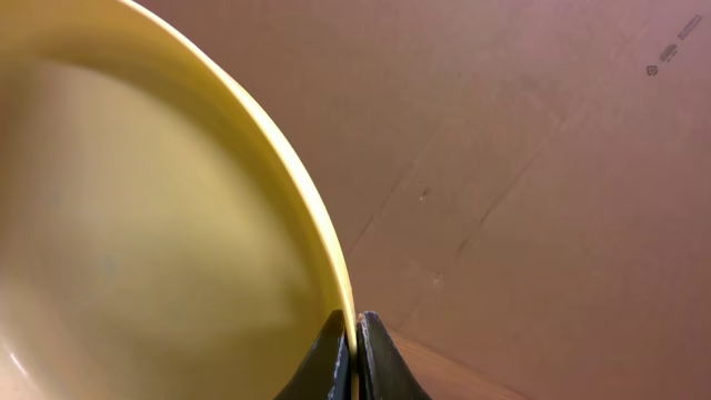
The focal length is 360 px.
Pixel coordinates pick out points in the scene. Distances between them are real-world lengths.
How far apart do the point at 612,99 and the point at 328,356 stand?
540 millimetres

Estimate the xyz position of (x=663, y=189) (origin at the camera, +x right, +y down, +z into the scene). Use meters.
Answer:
(0.423, -0.013, 0.484)

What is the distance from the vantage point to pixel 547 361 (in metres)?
0.58

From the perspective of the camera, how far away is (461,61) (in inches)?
18.02

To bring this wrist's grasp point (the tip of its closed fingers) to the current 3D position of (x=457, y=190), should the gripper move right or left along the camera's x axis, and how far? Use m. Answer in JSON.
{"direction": "right", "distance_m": 0.146}

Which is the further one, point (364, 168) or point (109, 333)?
point (364, 168)

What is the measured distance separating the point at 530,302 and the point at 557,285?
0.05 m

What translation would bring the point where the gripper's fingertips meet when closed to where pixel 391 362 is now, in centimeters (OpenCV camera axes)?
(0.7, -0.5, -3.0)

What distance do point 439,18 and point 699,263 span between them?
0.51 metres

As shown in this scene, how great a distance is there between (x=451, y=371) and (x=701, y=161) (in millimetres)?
450

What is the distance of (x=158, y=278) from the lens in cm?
12.1

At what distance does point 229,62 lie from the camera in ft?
1.57

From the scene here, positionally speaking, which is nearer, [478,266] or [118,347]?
[118,347]

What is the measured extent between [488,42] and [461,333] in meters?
0.43

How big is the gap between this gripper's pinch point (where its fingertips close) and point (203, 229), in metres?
0.06

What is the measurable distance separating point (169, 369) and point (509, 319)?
0.55 meters

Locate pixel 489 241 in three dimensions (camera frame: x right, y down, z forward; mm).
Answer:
(198, 62, 520)

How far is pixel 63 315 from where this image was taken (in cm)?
13.3

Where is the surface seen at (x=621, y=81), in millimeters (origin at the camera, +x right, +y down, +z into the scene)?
(341, -148, 452)

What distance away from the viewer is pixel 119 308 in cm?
12.7

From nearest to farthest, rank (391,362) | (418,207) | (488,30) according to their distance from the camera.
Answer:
1. (391,362)
2. (488,30)
3. (418,207)

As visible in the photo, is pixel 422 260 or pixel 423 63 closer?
pixel 423 63

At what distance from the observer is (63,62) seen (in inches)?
4.39

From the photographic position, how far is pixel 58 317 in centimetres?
13.3

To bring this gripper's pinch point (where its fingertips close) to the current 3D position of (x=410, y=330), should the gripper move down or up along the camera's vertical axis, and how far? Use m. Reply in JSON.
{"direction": "down", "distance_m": 0.177}

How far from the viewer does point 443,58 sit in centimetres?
45.8

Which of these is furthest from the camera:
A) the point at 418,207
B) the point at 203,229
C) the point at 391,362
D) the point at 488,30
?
the point at 418,207
